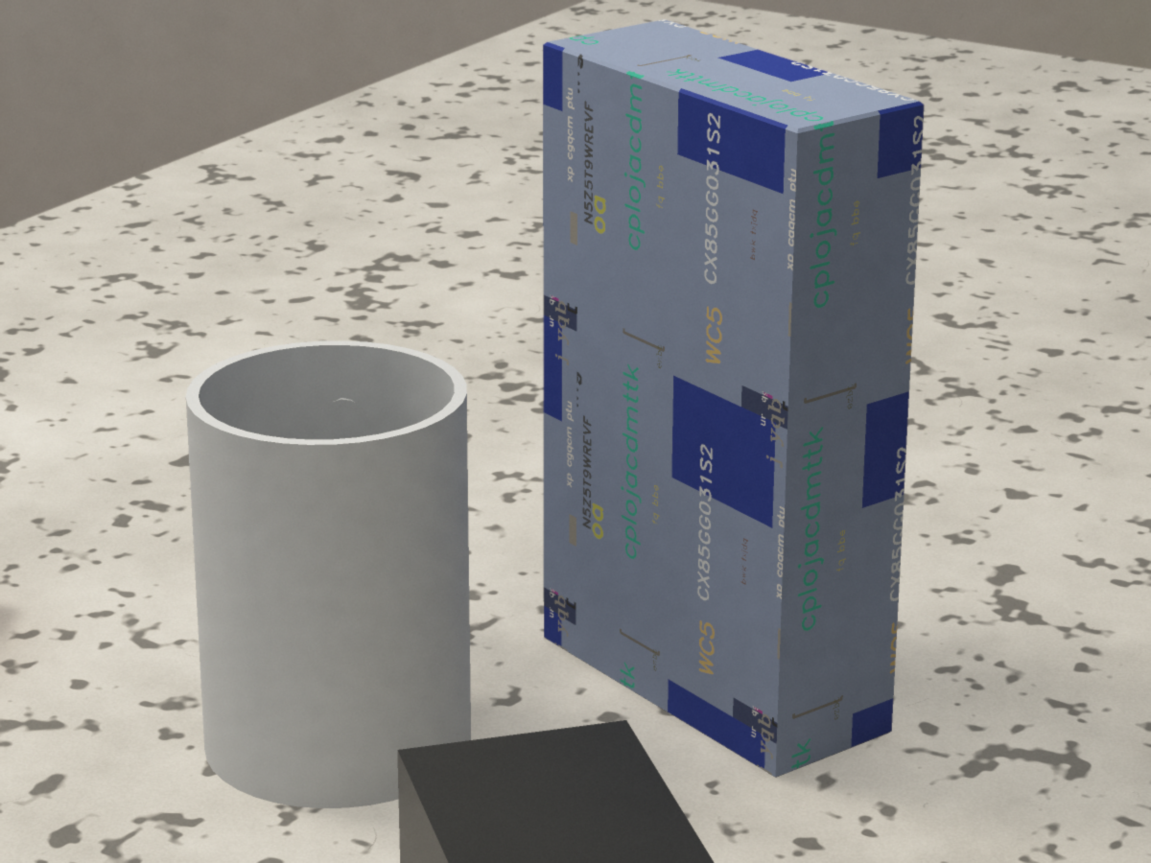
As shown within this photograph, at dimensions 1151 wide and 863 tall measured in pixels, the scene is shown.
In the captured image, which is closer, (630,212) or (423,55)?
(630,212)

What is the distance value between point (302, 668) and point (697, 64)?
6.85 inches

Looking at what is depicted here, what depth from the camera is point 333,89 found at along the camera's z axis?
359.1cm

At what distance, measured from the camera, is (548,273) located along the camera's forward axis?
0.73m

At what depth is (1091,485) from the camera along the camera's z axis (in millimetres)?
872

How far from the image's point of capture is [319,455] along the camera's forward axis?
655 millimetres

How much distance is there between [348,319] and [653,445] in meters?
0.31

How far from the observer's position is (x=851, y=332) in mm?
671

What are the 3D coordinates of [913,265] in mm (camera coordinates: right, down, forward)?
(80, -40, 677)

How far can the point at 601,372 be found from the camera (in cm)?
72.3

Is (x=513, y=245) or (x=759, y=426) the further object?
(x=513, y=245)

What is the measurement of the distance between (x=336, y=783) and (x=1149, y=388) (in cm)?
37.2

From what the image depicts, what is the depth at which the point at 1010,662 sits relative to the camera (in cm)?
76.3

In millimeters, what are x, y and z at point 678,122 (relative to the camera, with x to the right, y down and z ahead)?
(24, -73, 674)

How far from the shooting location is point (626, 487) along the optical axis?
726 mm

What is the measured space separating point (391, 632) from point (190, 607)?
0.432 ft

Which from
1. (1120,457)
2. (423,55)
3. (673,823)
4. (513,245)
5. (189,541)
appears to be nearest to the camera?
(673,823)
